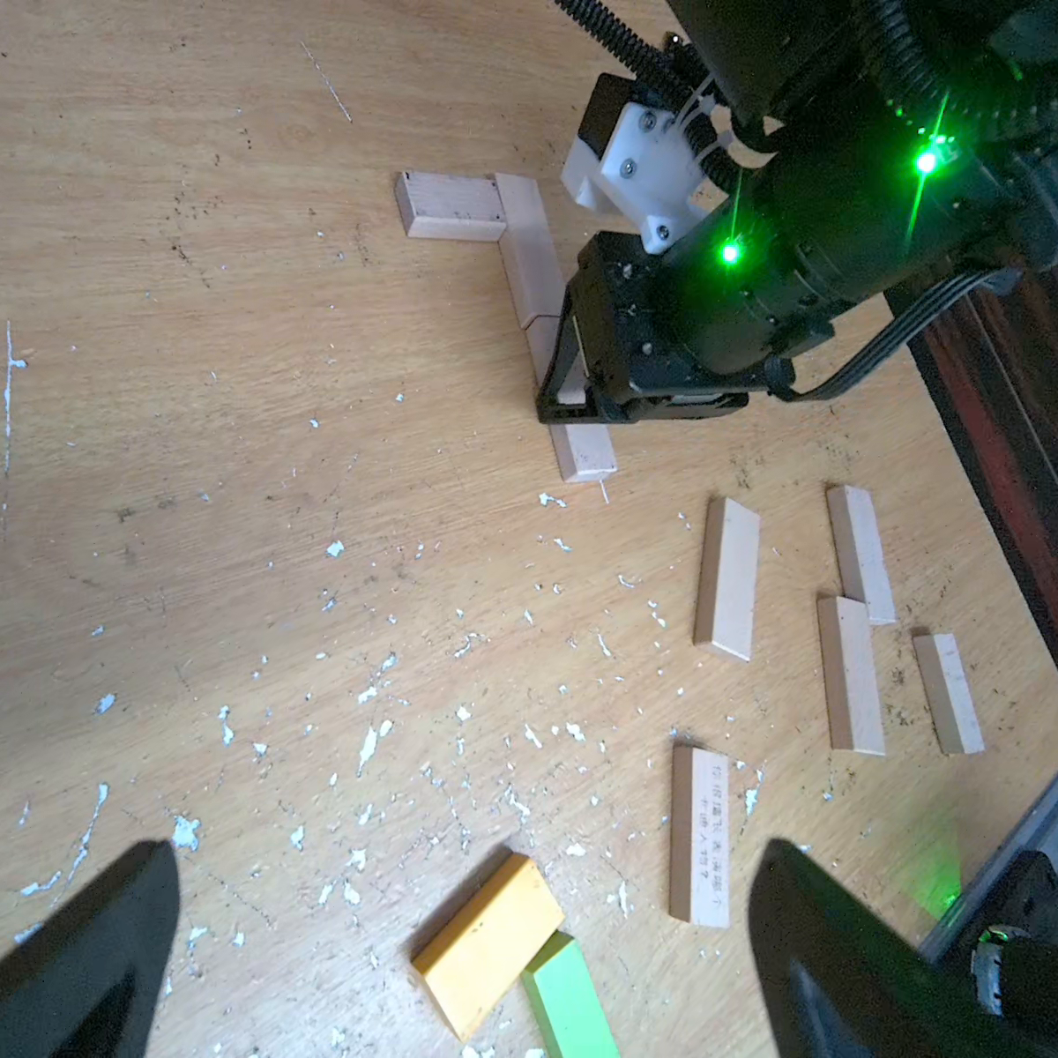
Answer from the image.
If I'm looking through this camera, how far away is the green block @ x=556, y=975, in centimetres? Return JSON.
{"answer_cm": 24.7}

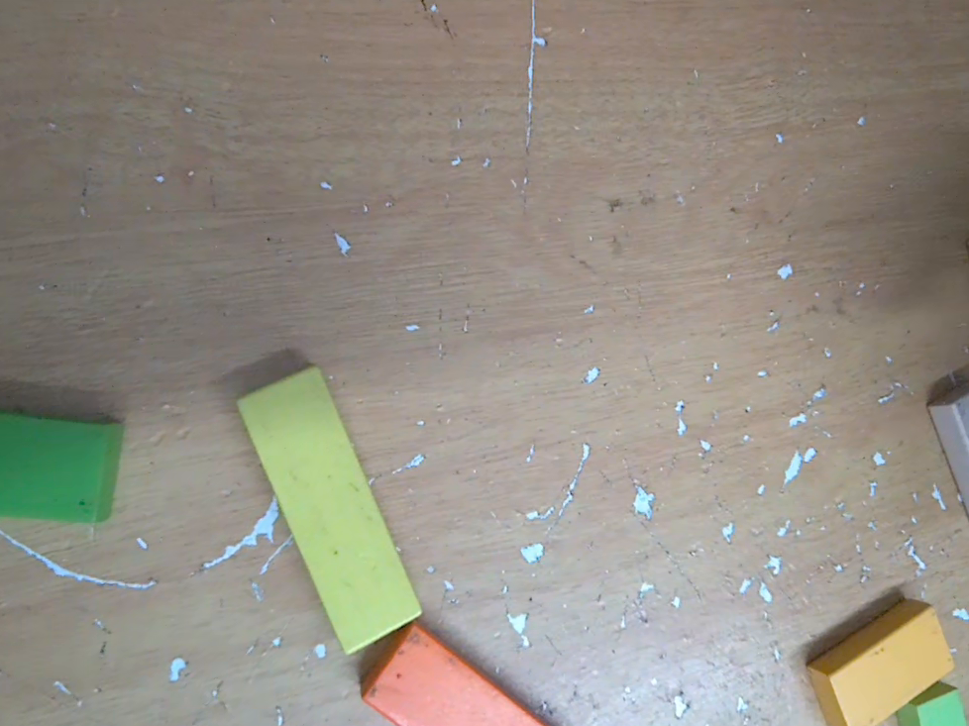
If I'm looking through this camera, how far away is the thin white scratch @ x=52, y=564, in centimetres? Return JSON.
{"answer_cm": 21.4}

